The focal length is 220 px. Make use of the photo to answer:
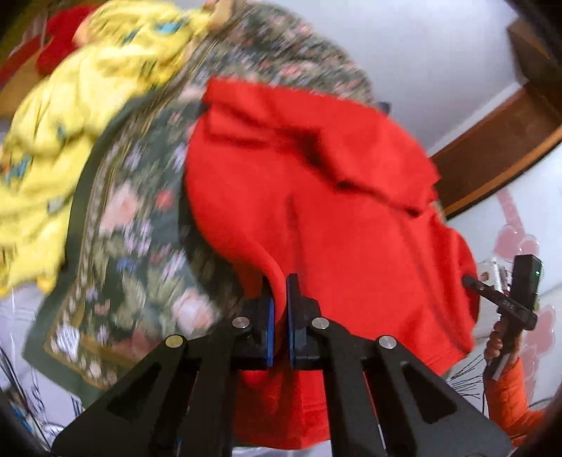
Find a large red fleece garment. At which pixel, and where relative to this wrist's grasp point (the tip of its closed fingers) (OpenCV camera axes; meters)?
[334, 218], offset (0.052, -0.043, 0.075)

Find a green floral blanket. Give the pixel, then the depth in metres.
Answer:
(134, 225), 0.174 metres

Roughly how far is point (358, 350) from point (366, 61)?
1.756 meters

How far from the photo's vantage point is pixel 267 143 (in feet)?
0.811

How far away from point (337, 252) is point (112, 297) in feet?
0.673

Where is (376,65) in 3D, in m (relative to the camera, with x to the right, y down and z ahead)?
(0.709, -1.203, 1.157)

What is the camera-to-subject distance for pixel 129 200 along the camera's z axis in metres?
0.179

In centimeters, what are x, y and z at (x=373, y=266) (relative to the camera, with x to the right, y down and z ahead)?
(8.8, 3.8, 19.0)

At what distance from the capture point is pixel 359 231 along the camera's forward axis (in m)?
0.207

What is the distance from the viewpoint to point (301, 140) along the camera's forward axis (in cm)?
25.1

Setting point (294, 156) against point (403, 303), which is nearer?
point (403, 303)

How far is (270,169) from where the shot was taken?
0.746ft

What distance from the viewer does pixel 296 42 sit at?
46.5 centimetres

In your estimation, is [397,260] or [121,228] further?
[397,260]

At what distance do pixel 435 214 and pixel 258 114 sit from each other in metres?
0.359

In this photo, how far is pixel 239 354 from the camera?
2.54 inches

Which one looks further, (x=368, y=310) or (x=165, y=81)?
(x=165, y=81)

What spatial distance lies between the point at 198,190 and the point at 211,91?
0.190 metres

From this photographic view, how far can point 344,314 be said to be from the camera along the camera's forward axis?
0.499 ft

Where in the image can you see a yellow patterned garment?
(77, 116)
